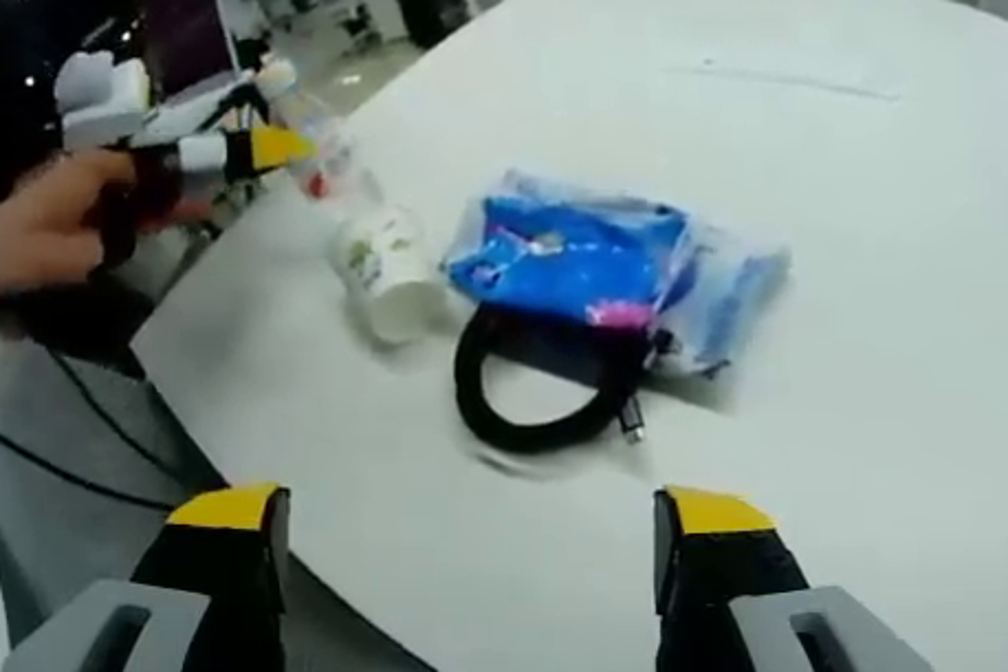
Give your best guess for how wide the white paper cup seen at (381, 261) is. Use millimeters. 61
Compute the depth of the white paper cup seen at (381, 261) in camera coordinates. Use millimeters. 298
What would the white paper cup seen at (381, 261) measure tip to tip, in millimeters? 92
